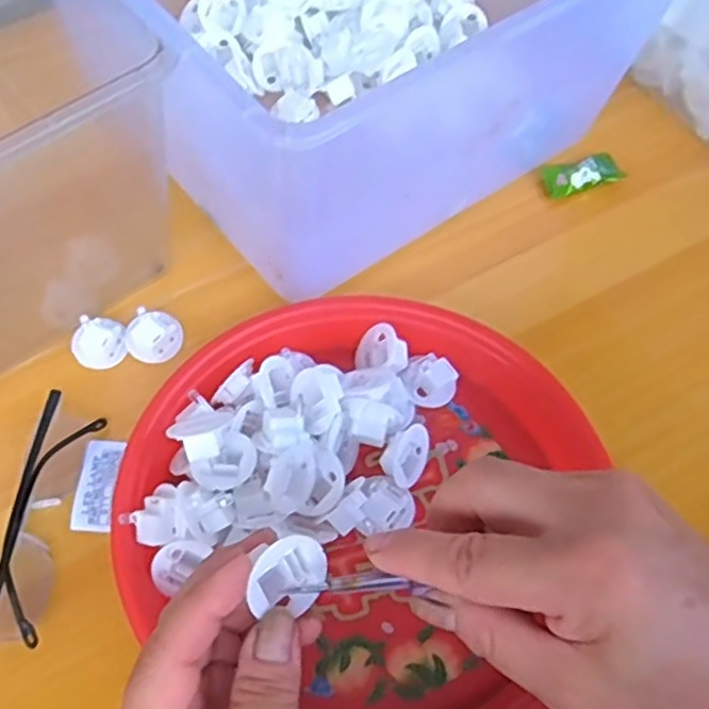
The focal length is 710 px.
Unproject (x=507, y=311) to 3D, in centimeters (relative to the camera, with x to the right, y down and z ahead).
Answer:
(12.7, -3.0, 64.2)

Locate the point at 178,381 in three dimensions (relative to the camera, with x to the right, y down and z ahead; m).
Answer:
(-0.095, 0.017, 0.372)

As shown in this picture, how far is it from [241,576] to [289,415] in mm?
132

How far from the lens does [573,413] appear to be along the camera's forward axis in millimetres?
372

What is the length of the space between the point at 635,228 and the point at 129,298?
371 mm

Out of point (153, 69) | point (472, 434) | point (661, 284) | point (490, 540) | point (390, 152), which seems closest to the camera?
point (490, 540)

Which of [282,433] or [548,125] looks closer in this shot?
[282,433]

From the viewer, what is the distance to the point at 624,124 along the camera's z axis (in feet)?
1.814

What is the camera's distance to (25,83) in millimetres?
540

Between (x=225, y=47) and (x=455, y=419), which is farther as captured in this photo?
(x=225, y=47)

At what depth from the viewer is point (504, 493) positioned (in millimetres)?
230

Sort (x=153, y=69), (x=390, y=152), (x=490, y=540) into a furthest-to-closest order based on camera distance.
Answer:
1. (x=390, y=152)
2. (x=153, y=69)
3. (x=490, y=540)

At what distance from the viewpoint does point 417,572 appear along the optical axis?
0.226m

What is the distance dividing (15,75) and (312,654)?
1.536 ft

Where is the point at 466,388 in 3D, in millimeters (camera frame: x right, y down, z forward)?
(61, 23, 414)

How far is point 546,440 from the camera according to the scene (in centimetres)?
38.2

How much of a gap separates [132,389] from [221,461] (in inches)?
3.49

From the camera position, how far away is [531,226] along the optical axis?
0.492 meters

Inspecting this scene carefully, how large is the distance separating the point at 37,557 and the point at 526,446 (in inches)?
10.43

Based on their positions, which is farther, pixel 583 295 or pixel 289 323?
pixel 583 295

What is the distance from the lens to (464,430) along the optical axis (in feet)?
1.278

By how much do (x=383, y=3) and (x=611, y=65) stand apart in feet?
0.490

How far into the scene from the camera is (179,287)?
0.439 m
